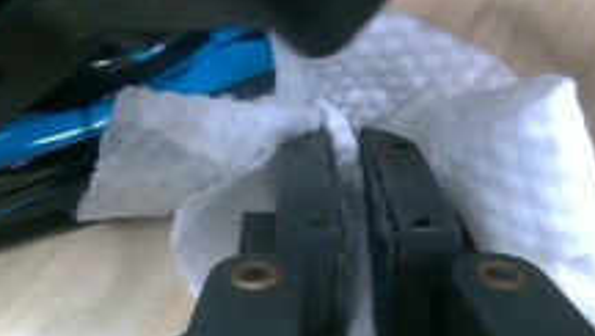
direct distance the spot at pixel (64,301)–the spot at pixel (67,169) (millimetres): 23
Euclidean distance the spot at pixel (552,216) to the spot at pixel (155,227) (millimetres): 68
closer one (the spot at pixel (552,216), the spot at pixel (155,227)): spot at pixel (552,216)
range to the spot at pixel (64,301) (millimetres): 101
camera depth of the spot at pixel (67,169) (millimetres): 95
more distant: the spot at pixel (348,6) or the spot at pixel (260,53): spot at pixel (260,53)
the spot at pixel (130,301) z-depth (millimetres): 103
